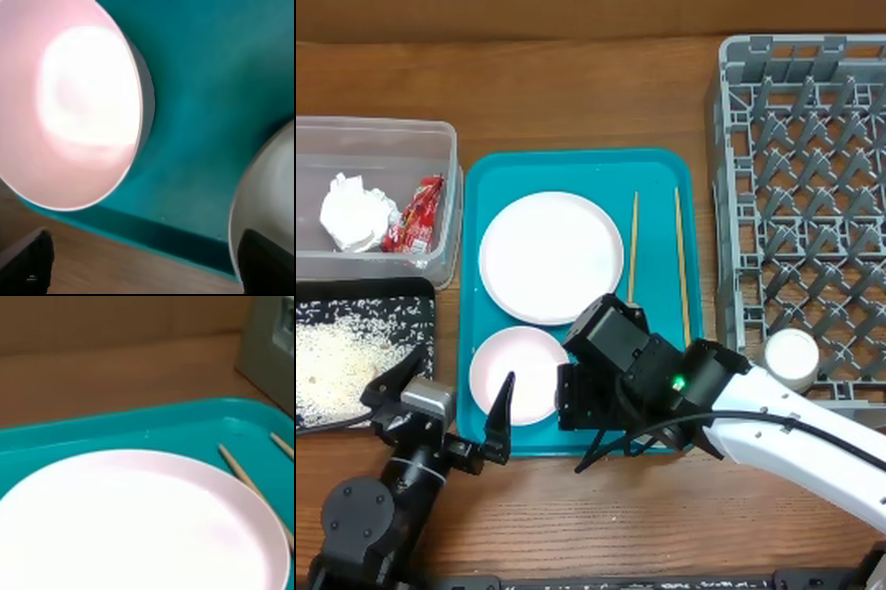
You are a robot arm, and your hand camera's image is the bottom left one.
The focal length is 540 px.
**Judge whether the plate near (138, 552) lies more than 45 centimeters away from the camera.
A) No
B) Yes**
A) No

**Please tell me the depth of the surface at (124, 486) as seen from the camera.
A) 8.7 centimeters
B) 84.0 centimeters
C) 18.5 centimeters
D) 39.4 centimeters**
D) 39.4 centimeters

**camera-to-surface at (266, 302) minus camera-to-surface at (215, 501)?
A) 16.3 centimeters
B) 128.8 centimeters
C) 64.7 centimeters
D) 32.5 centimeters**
A) 16.3 centimeters

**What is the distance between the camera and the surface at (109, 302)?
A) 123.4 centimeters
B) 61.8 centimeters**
B) 61.8 centimeters

